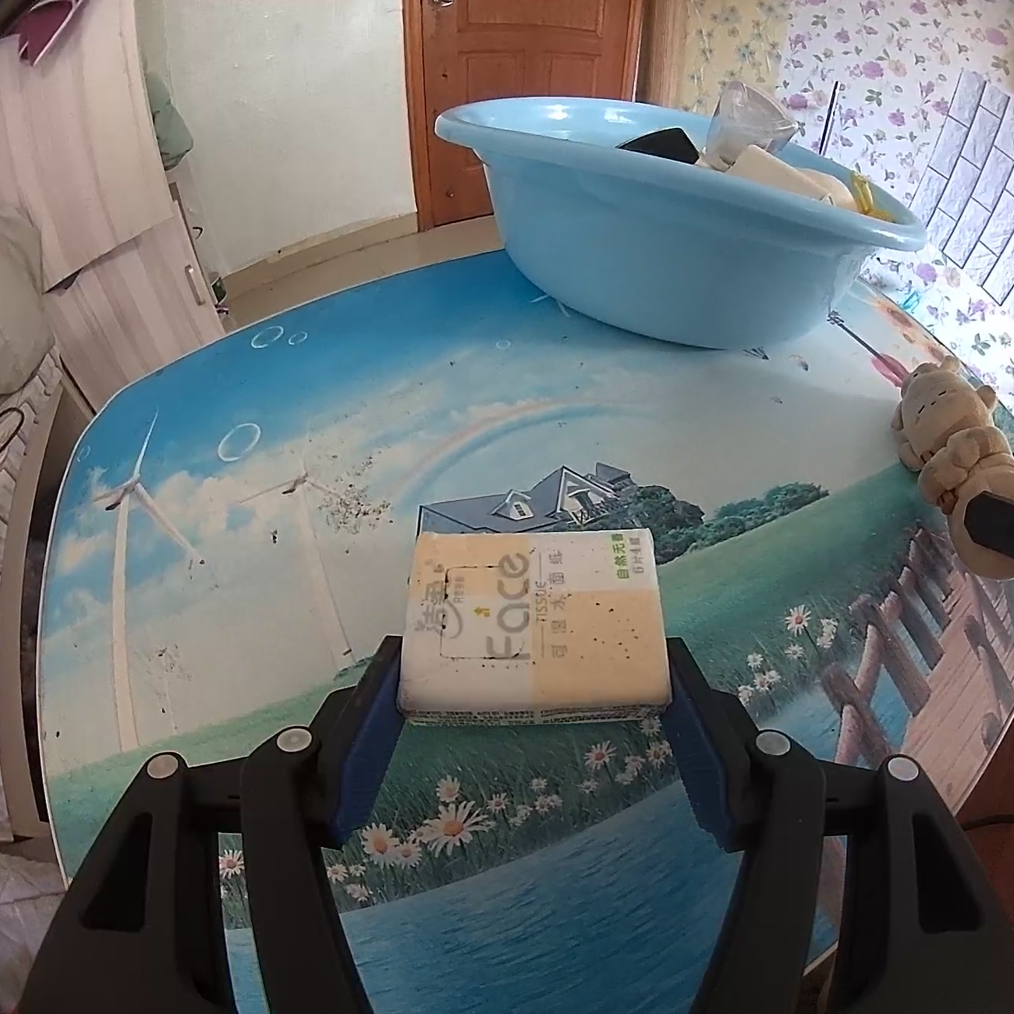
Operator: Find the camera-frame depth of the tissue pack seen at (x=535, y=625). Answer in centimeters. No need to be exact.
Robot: The camera is separated from the tissue pack seen at (x=535, y=625) by 11 cm.
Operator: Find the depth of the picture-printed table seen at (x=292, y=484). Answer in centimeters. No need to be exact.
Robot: The camera is separated from the picture-printed table seen at (x=292, y=484) by 16 cm.
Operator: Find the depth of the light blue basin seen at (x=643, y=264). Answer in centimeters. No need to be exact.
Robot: The camera is separated from the light blue basin seen at (x=643, y=264) by 16 cm.
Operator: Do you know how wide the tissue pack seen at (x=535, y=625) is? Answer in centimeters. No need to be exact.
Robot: From the image, the width of the tissue pack seen at (x=535, y=625) is estimated at 6 cm.
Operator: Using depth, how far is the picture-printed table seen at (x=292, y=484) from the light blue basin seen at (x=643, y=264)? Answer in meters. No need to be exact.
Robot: In the real scene, the picture-printed table seen at (x=292, y=484) and the light blue basin seen at (x=643, y=264) are separated by 0.16 m, point to point.
